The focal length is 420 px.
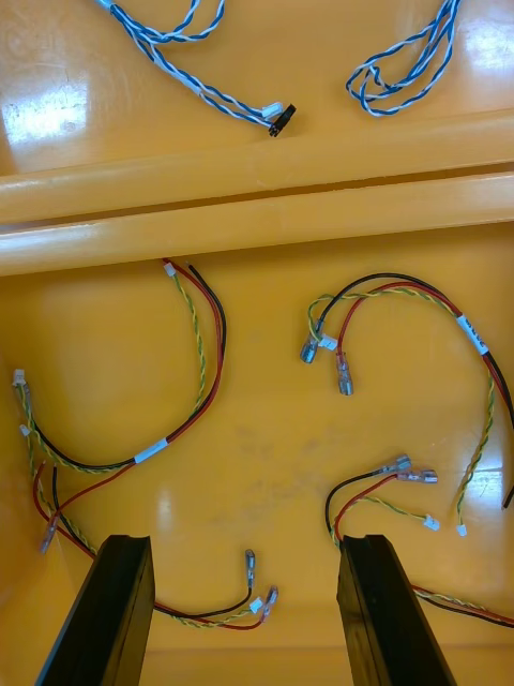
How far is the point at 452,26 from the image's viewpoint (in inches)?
6.67

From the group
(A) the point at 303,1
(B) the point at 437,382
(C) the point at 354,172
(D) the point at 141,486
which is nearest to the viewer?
(C) the point at 354,172

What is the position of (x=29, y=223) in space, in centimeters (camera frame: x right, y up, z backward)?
(-7.5, 4.1, -14.3)

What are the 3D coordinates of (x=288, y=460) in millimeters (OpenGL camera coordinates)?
(23, -66, -236)

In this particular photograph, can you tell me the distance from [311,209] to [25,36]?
0.152m

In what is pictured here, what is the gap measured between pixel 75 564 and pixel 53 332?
155mm

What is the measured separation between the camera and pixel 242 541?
0.255 meters

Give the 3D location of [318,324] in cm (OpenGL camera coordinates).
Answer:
(3.5, 0.9, -20.9)

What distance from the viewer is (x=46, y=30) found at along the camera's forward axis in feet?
0.585

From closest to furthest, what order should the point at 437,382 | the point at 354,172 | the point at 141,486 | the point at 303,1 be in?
the point at 354,172 < the point at 303,1 < the point at 437,382 < the point at 141,486

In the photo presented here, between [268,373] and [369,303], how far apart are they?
62mm

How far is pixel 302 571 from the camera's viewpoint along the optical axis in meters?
0.260

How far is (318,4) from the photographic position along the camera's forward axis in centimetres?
17.0

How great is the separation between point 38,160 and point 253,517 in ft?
0.723

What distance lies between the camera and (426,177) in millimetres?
132

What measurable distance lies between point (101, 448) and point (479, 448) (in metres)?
0.209

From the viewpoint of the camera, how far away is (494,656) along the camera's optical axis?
0.867 feet

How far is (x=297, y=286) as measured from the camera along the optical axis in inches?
8.12

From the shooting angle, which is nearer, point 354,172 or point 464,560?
point 354,172

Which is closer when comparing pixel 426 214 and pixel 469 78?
pixel 426 214

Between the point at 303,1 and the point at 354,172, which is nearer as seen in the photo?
the point at 354,172

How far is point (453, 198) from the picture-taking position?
13.2 centimetres

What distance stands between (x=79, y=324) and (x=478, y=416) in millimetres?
214
